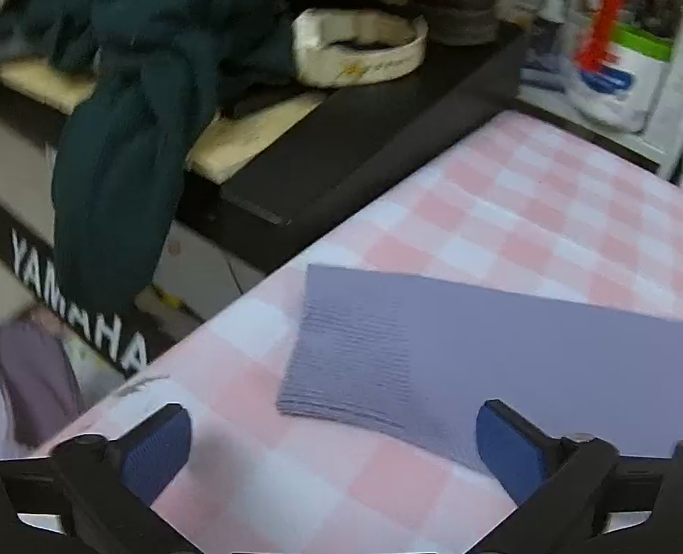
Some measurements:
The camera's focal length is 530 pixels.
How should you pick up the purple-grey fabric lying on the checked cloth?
Pinch a small fold near its ribbed end and lift slowly so it doesn't drag or bunch up.
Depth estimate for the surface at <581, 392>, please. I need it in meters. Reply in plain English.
The camera is separated from the surface at <581, 392> by 0.199 m.
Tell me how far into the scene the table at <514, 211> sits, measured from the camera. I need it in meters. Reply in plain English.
The distance between the lens and the table at <514, 211> is 0.301 m.
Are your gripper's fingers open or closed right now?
They are open.
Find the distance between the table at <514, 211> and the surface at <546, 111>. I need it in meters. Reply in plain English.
A string stretched from the table at <514, 211> to the surface at <546, 111> would measure 0.234 m.
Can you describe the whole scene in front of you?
A piece of purple-grey fabric with a ribbed end lies on a pink and white checked cloth. Behind it, a dark green cloth hangs over a dark surface beside a roll of tape, and white YAMAHA lettering shows on a black strip below. A white container with a green rim stands on a shelf in the background.
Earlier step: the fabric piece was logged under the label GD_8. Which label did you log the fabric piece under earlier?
GD_8
